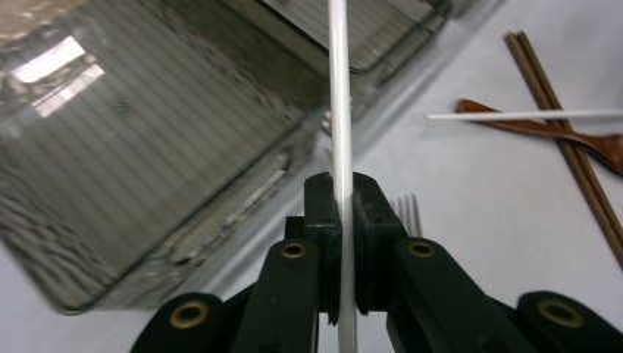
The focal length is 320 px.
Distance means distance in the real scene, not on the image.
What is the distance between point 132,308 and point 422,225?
0.183 m

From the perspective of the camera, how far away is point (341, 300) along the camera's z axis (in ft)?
0.285

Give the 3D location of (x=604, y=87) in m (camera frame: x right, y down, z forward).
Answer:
(0.268, -0.082, 0.289)

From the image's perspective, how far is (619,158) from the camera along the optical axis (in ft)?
0.806

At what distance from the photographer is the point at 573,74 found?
29.2 centimetres

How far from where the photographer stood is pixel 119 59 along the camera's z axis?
0.250 metres

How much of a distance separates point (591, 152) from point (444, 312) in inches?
11.62

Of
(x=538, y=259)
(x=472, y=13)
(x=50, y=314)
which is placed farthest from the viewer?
(x=472, y=13)

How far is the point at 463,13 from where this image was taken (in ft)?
1.004

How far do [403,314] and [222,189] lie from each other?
9.5 cm

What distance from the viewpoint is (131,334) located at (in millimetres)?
183

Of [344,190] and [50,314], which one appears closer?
[344,190]

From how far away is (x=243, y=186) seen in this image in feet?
0.507

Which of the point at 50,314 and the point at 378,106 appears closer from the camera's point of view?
the point at 50,314

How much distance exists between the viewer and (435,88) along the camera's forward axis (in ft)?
0.886

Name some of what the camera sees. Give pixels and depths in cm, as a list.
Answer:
- chopstick (338,111): 9.4 cm

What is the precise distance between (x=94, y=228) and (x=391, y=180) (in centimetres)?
20.2

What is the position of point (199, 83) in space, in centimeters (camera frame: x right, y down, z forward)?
(-8.8, -7.3, 24.9)
